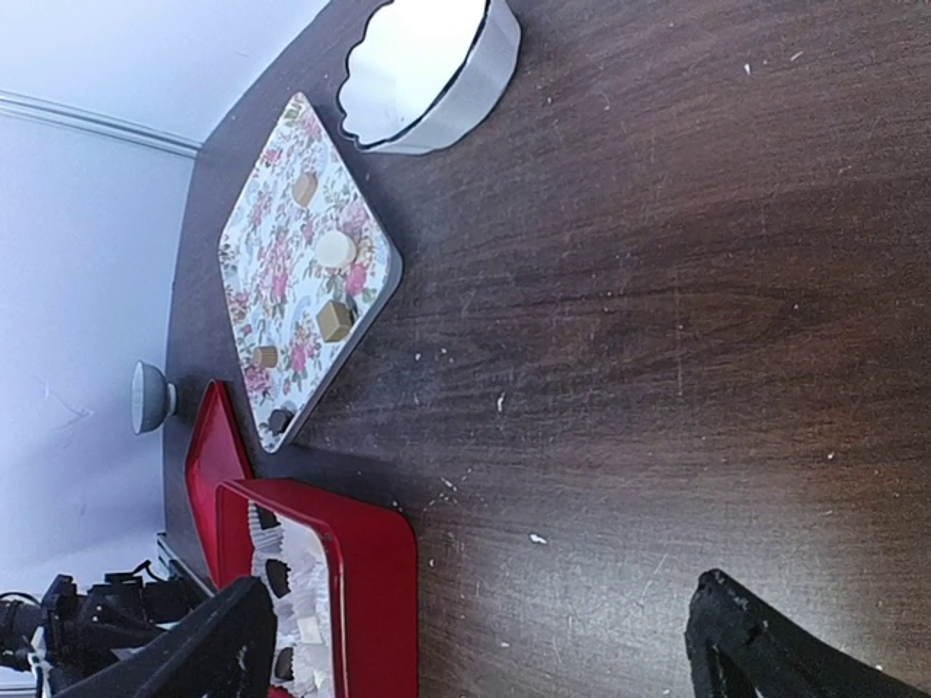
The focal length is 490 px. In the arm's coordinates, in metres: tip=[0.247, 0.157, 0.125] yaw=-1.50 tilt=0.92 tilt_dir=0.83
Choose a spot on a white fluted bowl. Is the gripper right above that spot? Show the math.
White fluted bowl: at (431, 66)
Where the gripper would land: (677, 524)
Error right in the image ≈ -0.126 m
Error up in the image ≈ 0.286 m
Image right, in the arm's axes = (cos(yaw), sin(yaw)) = (cos(-1.50), sin(-1.50)) = (0.071, -0.997)
Image up, in the arm's axes = (-sin(yaw), cos(yaw)) = (0.997, 0.071)
Move = error right × image right + error up × image up = -0.126 × (0.071, -0.997) + 0.286 × (0.997, 0.071) = (0.276, 0.146) m
New position = tip + move = (0.247, 0.157) + (0.276, 0.146) = (0.523, 0.303) m
Distance to move = √(0.276² + 0.146²) = 0.312 m
Lined up (within 0.02 m)? 0.312 ≥ 0.02, so no
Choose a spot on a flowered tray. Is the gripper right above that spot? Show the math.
Flowered tray: at (277, 284)
Where the gripper would land: (677, 524)
Error right in the image ≈ -0.332 m
Error up in the image ≈ 0.177 m
Image right, in the arm's axes = (cos(yaw), sin(yaw)) = (cos(-1.50), sin(-1.50)) = (0.071, -0.997)
Image up, in the arm's axes = (-sin(yaw), cos(yaw)) = (0.997, 0.071)
Move = error right × image right + error up × image up = -0.332 × (0.071, -0.997) + 0.177 × (0.997, 0.071) = (0.153, 0.344) m
New position = tip + move = (0.247, 0.157) + (0.153, 0.344) = (0.400, 0.501) m
Distance to move = √(0.153² + 0.344²) = 0.376 m
Lined up (within 0.02 m)? 0.376 ≥ 0.02, so no
